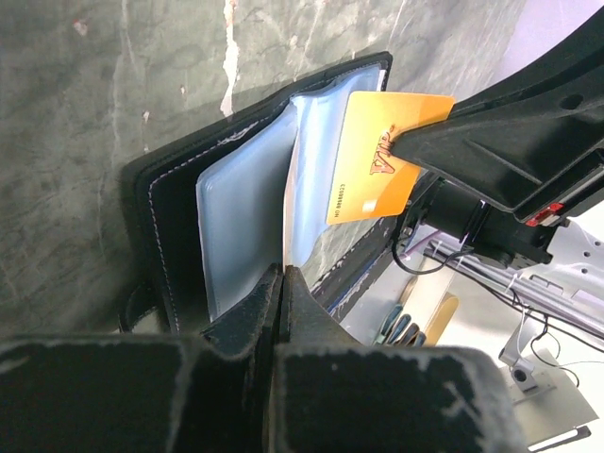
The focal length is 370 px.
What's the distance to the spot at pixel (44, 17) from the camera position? About 0.071 metres.
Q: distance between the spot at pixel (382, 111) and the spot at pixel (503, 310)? About 1.025 metres.
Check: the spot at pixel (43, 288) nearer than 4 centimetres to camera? No.
